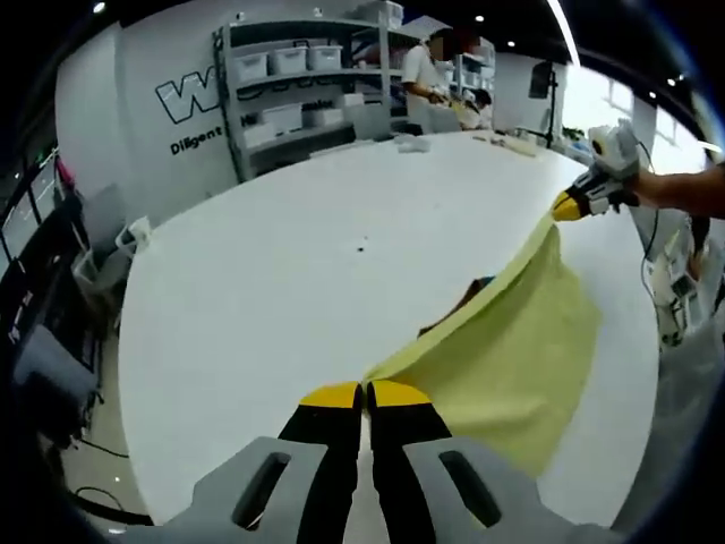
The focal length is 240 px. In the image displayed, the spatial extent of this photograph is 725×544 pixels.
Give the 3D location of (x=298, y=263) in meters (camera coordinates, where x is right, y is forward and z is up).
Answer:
(-0.110, 0.374, 0.012)

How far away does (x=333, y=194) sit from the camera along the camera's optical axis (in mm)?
569

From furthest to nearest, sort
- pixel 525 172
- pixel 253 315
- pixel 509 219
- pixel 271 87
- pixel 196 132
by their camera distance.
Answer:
pixel 271 87, pixel 196 132, pixel 525 172, pixel 509 219, pixel 253 315

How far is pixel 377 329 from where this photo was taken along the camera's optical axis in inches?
10.91

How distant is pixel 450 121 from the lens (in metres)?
1.315

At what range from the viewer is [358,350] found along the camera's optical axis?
10.10 inches

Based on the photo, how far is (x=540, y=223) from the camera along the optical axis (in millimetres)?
255

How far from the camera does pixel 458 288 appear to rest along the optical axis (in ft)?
1.043

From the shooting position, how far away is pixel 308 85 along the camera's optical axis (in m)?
1.962

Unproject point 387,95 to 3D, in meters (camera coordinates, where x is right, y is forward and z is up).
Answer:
(0.202, 1.909, 1.727)

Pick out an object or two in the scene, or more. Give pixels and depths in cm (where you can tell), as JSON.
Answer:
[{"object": "white table", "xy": [295, 272], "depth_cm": 35.8}, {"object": "pale yellow garment", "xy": [515, 346]}]

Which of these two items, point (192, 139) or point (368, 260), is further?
point (192, 139)

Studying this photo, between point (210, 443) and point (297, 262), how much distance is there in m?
0.295

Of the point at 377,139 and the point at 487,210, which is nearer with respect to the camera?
the point at 487,210

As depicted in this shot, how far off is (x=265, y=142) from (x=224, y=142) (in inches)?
24.70

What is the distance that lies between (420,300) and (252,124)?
2441 mm

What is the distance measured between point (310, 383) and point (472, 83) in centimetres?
432.8

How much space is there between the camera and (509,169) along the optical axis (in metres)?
0.743
